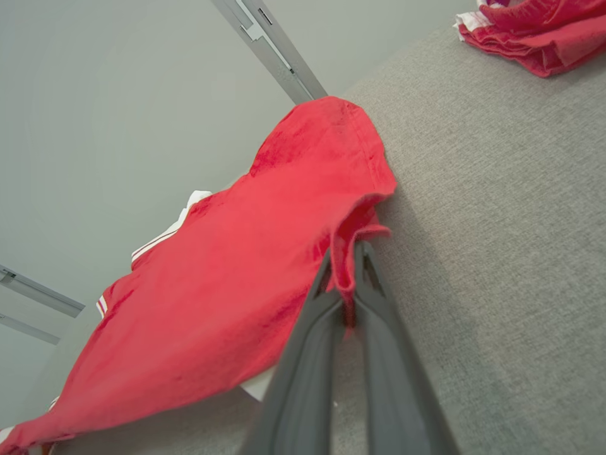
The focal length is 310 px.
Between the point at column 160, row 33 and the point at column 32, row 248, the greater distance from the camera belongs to the point at column 32, row 248.
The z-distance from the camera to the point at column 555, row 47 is 158 millimeters.
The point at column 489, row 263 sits 139 millimeters from the camera.
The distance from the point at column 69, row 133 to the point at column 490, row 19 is 852 millimeters.
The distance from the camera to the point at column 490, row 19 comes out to 230 millimeters.
